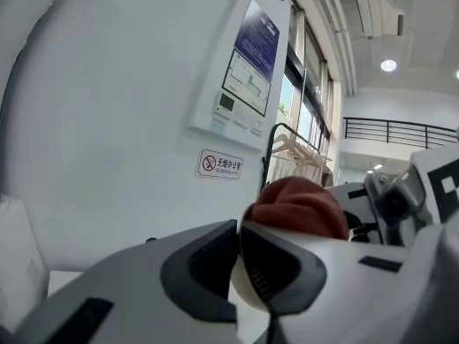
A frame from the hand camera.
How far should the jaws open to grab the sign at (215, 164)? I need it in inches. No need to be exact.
~4 inches
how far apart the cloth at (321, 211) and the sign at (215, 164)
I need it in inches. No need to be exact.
~20 inches
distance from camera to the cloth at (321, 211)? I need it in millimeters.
~89 millimeters
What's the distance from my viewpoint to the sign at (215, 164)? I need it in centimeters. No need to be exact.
~57 centimeters
